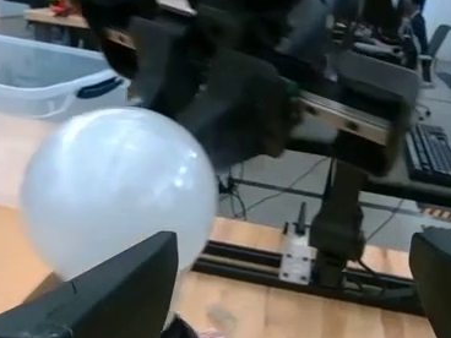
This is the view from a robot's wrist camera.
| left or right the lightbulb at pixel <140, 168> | left |
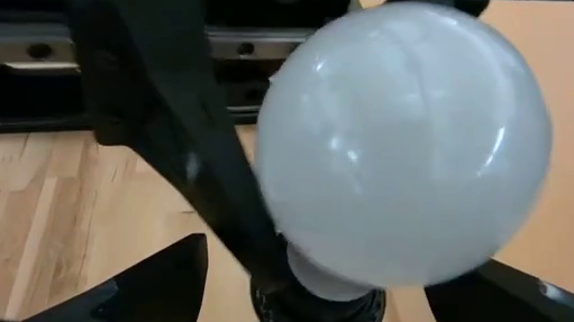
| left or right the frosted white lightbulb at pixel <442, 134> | right |
